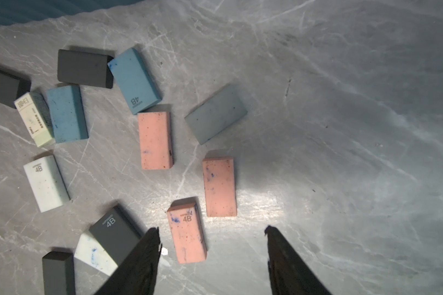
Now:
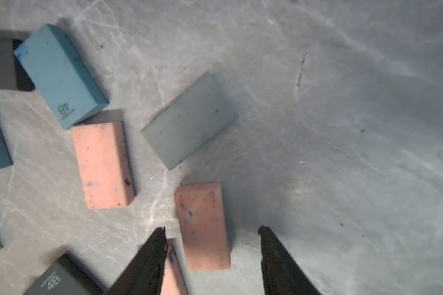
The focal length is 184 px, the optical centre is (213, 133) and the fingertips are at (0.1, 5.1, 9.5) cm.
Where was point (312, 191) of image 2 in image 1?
[294, 165]
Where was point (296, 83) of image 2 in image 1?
[285, 94]
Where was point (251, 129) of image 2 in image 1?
[255, 122]
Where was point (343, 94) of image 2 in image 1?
[315, 102]
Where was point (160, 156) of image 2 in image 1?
[195, 135]
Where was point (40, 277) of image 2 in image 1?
[96, 222]
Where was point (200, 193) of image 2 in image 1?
[220, 161]
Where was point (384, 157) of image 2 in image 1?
[341, 144]
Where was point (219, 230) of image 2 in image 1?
[230, 188]
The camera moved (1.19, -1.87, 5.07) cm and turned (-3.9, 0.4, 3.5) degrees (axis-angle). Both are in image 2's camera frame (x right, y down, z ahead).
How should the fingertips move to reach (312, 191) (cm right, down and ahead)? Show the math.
Match in image 1: (294, 165)
Lens distortion: small
Without the rotation = (294, 165) rotated by (3.9, -0.4, -3.5) degrees = (293, 147)
Disparity in y = 147 - 191 = -44 px
Pixels from centre = 147 - 133 = 14 px
Depth = (focal length * move down - pixels from centre * move ahead) / disparity = (184 * (-1.87) - 14 * 5.07) / (-44) = (-344.08 - 70.98) / (-44) = -415.06 / (-44) = 9.4 cm
Right of the camera ≈ 5.1 cm
Down from the camera ≈ 2.8 cm
From the fingertips = (right, down, depth) - fingertips = (5.1, 2.8, 9.4) - (0.1, 5.1, 9.5) = (5.0, -2.3, -0.1) cm
Between the fingers? no
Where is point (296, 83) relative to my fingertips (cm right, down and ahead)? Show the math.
Match in image 1: (285, 94)
Lens distortion: small
Without the rotation = (285, 94) rotated by (3.9, -0.4, -3.5) degrees = (282, 76)
Disparity in x = 282 - 296 = -14 px
Pixels from centre = 282 - 213 = 69 px
Depth = (focal length * move right - pixels from centre * move ahead) / disparity = (184 * 1.19 - 69 * 5.07) / (-14) = (218.96 - 349.83) / (-14) = -130.87 / (-14) = 9.3 cm
Right of the camera = (x - centre x) * depth / focal length = (296 - 213) * 9.3 / 184 = 4.2 cm
Down from the camera = (y - centre y) * depth / focal length = (83 - 133) * 9.3 / 184 = -2.5 cm
From the fingertips = (right, down, depth) - fingertips = (4.2, -2.5, 9.3) - (0.1, 5.1, 9.5) = (4.1, -7.6, -0.2) cm
Between the fingers? no
